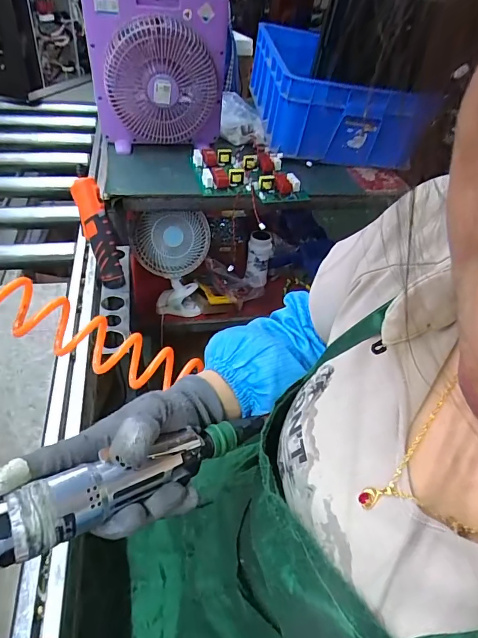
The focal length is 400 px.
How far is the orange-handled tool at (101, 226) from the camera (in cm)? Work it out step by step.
Edge pixels: (79, 178), (119, 288)
True size parallel to the image plane ≈ 21.3 cm
Apparent size = √((119 − 79)² + (288 − 178)²) = 117 px
Depth = focal length × true size ÷ apparent size = 400 × 21.3 ÷ 117 = 72.8 cm
